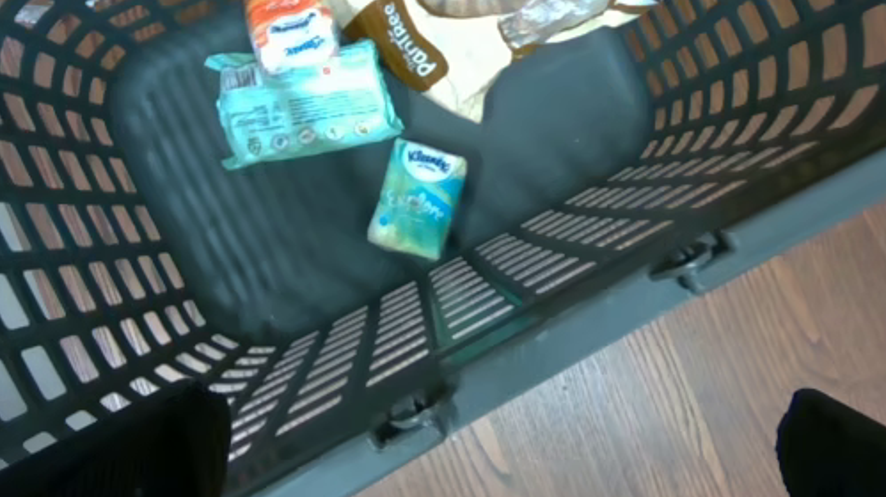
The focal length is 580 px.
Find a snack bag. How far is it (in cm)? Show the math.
Position in the image: (293, 39)
Endpoints: (250, 36), (331, 15)
Span in pixels = sqrt((331 - 250)^2 + (36 - 15)^2) = 84 px
Physical span ≈ 5.2 cm
Depth = focal length * physical span / span in pixels = 580 * 5.2 / 84 = 35.9 cm
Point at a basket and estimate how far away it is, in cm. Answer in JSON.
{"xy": [700, 132], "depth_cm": 36.4}
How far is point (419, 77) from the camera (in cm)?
39.7
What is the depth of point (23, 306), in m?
0.25
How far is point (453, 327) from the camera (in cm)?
23.6
